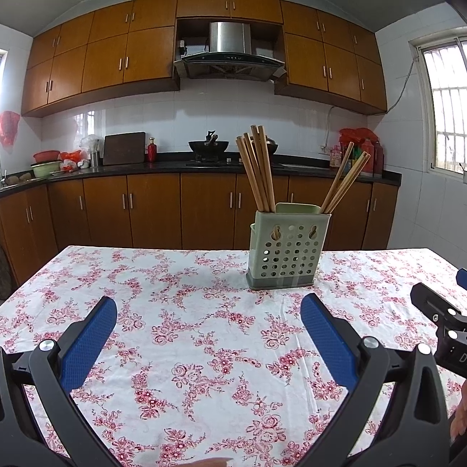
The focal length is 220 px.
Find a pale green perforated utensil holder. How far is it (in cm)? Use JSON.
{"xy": [286, 239], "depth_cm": 33.1}
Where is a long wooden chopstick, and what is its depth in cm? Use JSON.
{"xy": [332, 190], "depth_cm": 30.0}
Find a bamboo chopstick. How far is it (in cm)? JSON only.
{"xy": [242, 149], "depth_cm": 25.9}
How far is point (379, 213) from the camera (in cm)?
146.2
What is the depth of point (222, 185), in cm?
141.5
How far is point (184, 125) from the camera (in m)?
1.769
